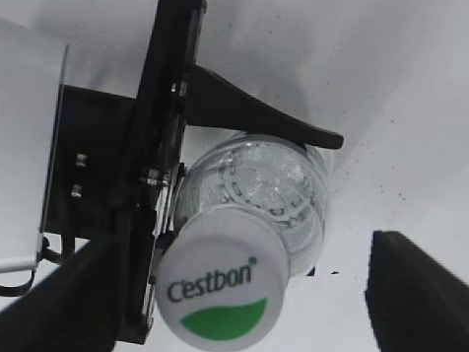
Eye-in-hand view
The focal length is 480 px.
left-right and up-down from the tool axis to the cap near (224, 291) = 0.5 centimetres left and 0.0 centimetres down
